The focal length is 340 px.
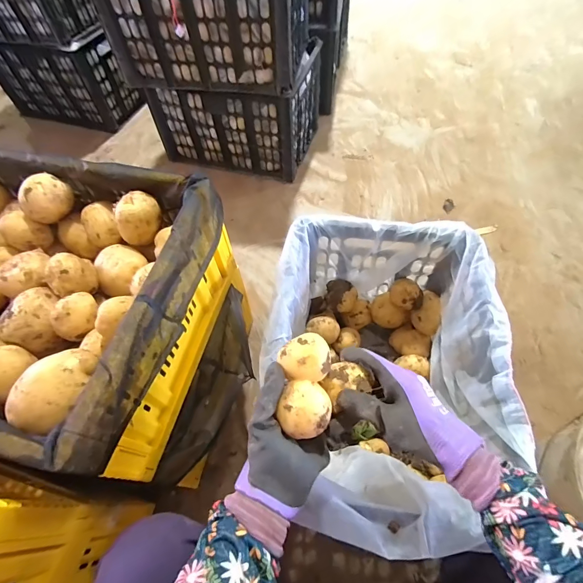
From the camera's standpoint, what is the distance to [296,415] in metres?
0.325

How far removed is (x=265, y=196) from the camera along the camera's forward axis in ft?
3.534

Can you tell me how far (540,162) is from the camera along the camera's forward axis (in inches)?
46.24

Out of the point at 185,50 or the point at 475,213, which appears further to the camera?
the point at 475,213

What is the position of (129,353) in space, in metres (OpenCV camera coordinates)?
(-0.180, 0.069, 0.380)

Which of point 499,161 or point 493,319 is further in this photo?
point 499,161

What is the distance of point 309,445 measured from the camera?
34.3cm

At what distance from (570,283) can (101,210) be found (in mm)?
1106

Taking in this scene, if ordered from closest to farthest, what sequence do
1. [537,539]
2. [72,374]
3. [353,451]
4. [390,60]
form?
[537,539] → [72,374] → [353,451] → [390,60]

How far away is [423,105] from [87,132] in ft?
4.125

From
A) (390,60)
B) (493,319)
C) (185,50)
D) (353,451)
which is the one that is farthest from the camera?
(390,60)

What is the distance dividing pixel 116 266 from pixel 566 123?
155.3 cm

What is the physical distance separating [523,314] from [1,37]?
69.21 inches

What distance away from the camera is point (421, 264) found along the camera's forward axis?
708mm

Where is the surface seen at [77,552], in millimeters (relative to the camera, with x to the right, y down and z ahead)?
(-284, 346, 454)

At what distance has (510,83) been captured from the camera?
133.4cm

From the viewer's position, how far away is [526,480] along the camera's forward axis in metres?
0.291

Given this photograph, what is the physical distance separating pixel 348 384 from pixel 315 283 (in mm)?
427

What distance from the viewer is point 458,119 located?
127.2 centimetres

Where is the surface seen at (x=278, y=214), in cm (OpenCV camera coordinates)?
(-4.1, -23.8, 106.0)

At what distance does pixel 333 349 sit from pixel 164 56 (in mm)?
840

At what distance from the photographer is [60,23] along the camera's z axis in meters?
1.012

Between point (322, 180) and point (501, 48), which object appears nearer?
point (322, 180)
